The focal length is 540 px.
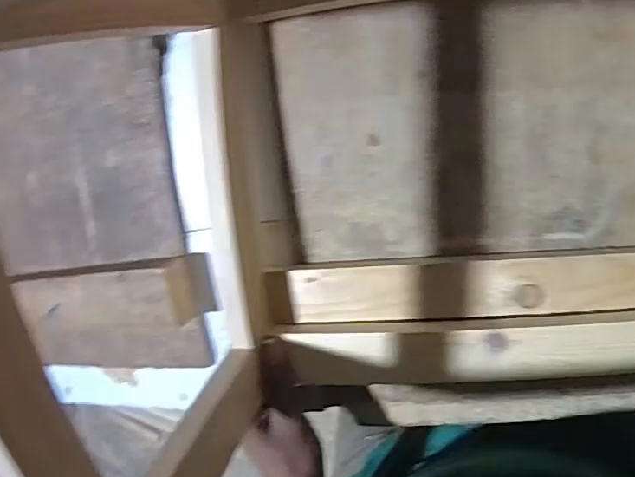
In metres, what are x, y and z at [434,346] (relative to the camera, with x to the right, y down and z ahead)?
(0.076, 0.072, 0.348)

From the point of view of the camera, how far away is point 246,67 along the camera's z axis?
371 mm

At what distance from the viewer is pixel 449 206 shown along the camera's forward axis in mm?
361

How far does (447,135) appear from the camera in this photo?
349mm

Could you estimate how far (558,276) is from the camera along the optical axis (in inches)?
13.03

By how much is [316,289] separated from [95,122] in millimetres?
230

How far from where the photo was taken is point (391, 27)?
0.340 metres

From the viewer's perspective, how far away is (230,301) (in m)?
0.365

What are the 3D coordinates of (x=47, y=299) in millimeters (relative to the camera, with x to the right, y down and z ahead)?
(-247, 50, 441)

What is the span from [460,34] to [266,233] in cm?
19.4

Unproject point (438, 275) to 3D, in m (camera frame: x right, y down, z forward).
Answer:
(0.080, 0.025, 0.352)

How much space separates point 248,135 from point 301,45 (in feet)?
0.239

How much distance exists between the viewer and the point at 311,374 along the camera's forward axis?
1.257ft

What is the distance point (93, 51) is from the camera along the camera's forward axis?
0.403 metres

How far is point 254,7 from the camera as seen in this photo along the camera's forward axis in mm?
354
